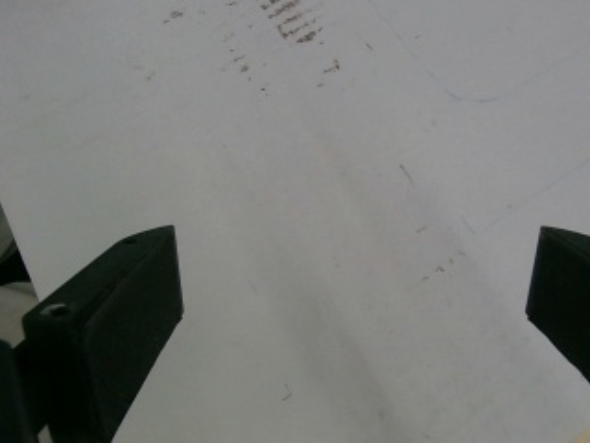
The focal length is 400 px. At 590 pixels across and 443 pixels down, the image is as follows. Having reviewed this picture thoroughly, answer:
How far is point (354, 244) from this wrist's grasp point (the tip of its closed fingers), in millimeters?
143

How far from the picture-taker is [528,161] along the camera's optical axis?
267 mm

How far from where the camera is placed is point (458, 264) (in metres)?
0.246

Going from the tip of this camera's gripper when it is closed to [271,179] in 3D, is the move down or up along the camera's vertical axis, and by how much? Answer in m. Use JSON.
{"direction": "up", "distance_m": 0.034}

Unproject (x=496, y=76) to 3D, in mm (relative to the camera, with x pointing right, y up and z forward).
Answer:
(151, 108, 290)

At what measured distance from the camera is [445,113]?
0.921 feet

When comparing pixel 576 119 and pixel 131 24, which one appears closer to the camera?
pixel 576 119

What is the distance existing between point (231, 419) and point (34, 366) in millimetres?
183

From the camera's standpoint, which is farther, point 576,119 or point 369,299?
point 576,119

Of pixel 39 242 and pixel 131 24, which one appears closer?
pixel 39 242

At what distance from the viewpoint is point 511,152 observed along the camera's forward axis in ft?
0.885

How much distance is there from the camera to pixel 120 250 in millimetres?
85

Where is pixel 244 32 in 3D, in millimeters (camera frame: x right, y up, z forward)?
(-38, 144, 307)

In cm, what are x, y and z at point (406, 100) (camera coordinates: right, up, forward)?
(8.1, 8.7, 28.5)

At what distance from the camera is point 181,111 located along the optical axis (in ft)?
0.938

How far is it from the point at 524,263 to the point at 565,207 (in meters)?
0.051

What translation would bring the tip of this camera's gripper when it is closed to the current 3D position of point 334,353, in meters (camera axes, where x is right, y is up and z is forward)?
(0.008, -0.070, 0.121)

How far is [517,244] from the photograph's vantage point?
0.817 ft

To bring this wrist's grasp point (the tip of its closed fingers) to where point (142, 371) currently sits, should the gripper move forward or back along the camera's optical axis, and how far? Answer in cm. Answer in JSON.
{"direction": "back", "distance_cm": 3.2}

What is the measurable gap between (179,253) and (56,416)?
0.192 meters

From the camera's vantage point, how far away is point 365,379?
227 mm

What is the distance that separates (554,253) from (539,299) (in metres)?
0.013

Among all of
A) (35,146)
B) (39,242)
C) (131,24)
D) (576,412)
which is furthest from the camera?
(131,24)

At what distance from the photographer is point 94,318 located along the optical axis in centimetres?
6.5

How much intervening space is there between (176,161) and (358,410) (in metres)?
0.193

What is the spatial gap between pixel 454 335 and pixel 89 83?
0.301m

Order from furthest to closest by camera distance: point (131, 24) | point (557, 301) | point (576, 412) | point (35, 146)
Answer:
1. point (131, 24)
2. point (35, 146)
3. point (576, 412)
4. point (557, 301)
